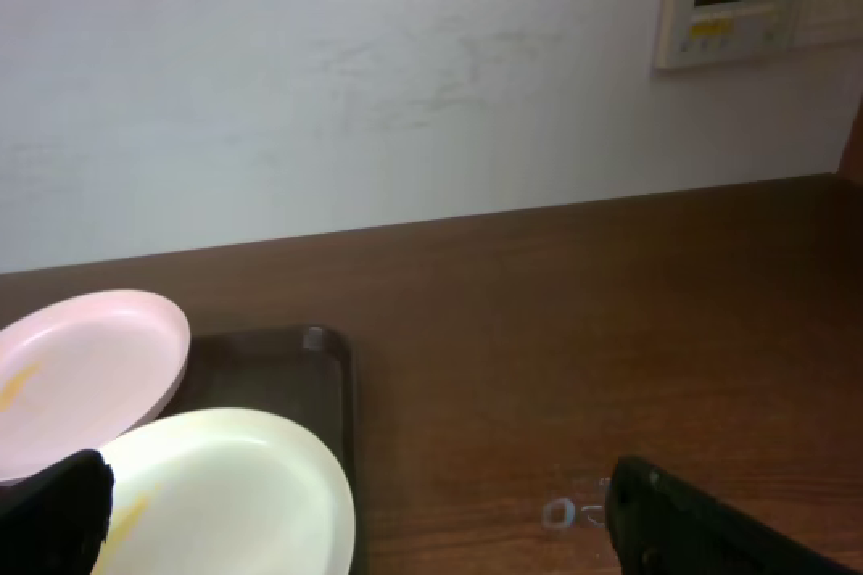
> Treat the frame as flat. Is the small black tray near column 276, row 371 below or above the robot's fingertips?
above
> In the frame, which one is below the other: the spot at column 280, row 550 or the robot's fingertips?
the spot at column 280, row 550
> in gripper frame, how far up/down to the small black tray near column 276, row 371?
down 6.1 in
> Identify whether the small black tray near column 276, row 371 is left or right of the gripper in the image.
left
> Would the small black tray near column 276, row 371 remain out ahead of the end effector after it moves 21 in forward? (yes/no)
no
